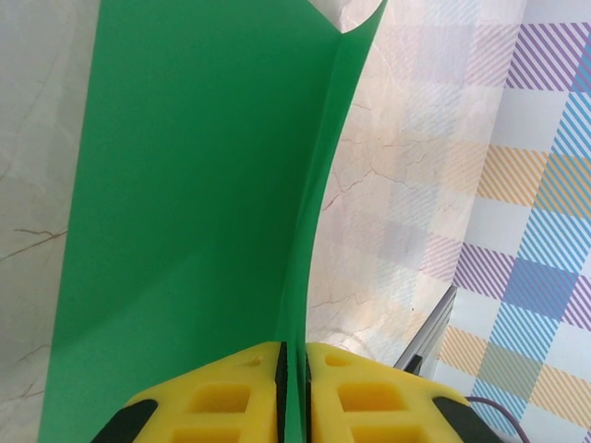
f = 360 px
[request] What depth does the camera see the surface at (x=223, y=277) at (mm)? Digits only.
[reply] 132
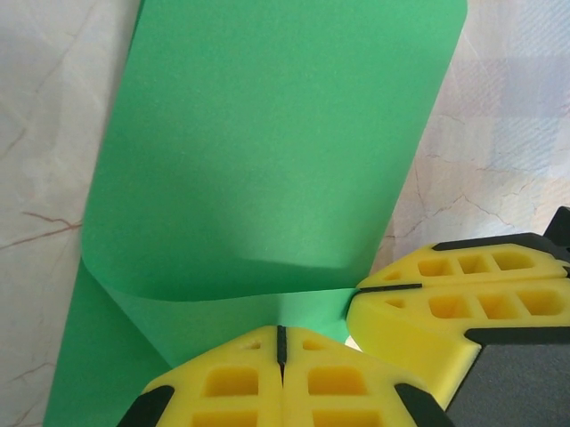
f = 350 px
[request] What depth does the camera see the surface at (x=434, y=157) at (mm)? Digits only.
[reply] 145
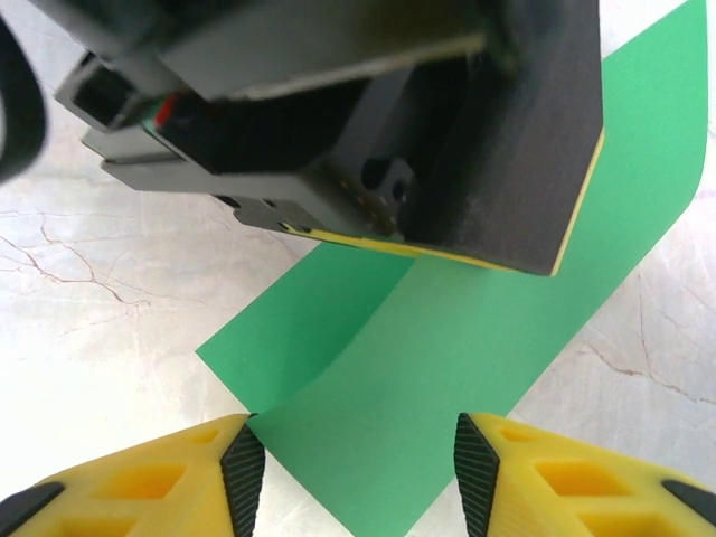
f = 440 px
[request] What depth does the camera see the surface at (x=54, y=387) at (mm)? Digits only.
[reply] 140
